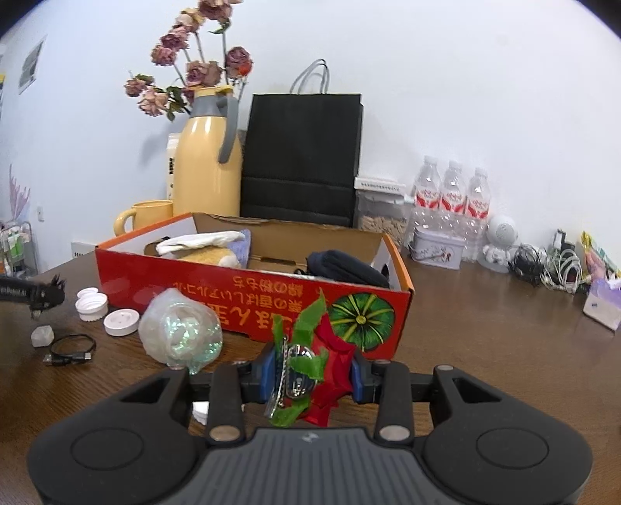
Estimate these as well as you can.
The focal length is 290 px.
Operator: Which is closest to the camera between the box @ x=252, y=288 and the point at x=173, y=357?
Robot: the point at x=173, y=357
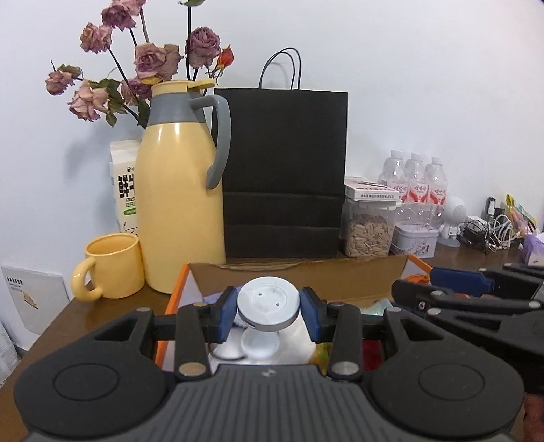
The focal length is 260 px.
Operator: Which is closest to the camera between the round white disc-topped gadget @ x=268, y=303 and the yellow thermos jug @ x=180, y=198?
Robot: the round white disc-topped gadget
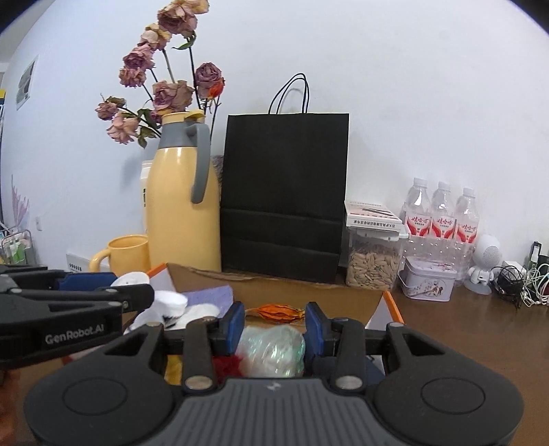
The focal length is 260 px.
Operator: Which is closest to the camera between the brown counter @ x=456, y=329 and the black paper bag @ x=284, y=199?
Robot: the brown counter
